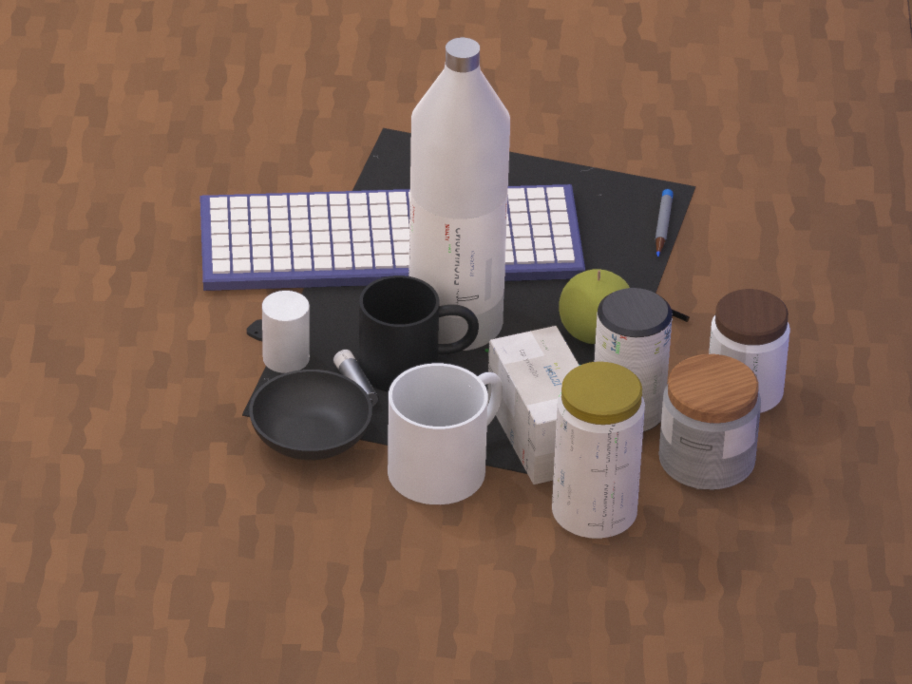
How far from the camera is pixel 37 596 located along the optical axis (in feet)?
10.297

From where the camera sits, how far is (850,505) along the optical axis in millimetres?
3245

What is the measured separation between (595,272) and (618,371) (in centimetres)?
25.0

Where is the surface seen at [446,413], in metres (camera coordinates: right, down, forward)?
(-0.009, 0.064, 3.274)

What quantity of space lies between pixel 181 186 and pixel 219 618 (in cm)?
59.4

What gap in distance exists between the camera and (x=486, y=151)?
127.89 inches

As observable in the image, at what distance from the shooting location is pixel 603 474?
3150 millimetres

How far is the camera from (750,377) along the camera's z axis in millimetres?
3229

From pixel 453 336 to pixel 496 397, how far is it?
12.5cm

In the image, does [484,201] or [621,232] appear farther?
[621,232]

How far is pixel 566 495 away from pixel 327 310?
1.204 ft

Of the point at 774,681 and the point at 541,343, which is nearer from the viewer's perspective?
the point at 774,681

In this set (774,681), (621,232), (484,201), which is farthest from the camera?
(621,232)

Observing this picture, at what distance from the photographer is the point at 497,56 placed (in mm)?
3743

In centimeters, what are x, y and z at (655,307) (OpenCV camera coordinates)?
(17.6, -3.1, 325.3)

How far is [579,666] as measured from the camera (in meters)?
3.088

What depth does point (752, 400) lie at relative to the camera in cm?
320.9
